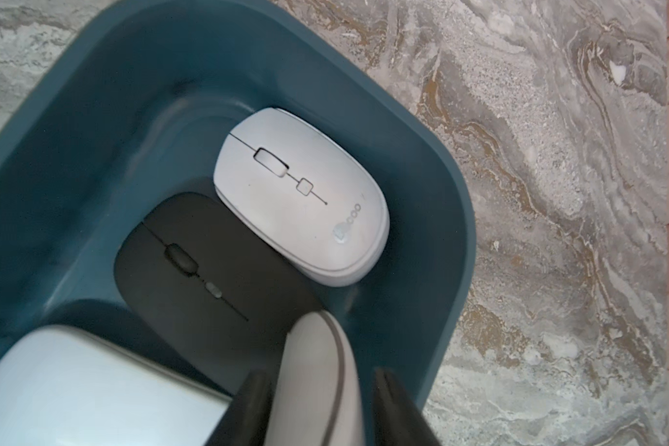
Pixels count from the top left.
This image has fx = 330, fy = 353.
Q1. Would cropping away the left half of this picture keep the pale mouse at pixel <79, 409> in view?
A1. no

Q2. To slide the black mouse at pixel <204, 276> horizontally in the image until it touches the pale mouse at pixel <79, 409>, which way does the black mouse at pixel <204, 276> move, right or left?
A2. left

